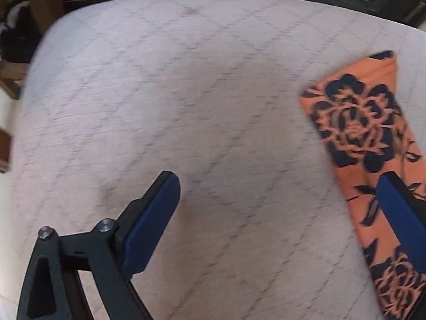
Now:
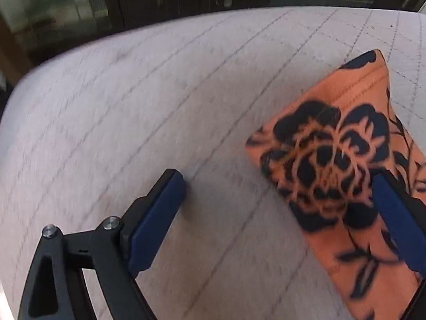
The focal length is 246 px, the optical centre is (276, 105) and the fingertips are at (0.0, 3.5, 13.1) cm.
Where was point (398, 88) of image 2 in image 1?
[400, 84]
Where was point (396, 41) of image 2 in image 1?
[402, 49]
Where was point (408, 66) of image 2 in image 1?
[408, 71]
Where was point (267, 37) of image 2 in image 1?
[309, 24]
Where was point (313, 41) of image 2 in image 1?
[342, 35]
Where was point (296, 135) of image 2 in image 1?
[337, 95]
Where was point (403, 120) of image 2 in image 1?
[402, 107]
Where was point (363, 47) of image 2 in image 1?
[378, 48]
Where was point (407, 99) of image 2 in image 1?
[406, 94]
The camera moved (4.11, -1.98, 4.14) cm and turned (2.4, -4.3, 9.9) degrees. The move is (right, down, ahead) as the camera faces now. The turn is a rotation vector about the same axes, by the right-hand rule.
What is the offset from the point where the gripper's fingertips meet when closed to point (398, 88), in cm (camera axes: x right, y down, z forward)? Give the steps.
In image 1: (400, 84)
Lens distortion: too large to triangulate
Depth by eye ≈ 16.2 cm
Right of the camera ≈ 8.8 cm
Down from the camera ≈ -1.2 cm
From the fingertips = (right, down, depth) - fingertips = (8.8, -1.2, 16.2) - (0.0, 3.5, 13.1) = (8.8, -4.7, 3.1) cm
If I closed now, would that point be between the fingertips? no
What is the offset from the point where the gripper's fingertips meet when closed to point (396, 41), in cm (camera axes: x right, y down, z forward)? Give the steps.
In image 1: (402, 49)
Lens distortion: too large to triangulate
Depth by eye ≈ 19.2 cm
Right of the camera ≈ 10.5 cm
Down from the camera ≈ -5.6 cm
From the fingertips = (right, down, depth) - fingertips = (10.5, -5.6, 19.2) - (0.0, 3.5, 13.1) = (10.5, -9.1, 6.1) cm
If I closed now, would that point be between the fingertips? no
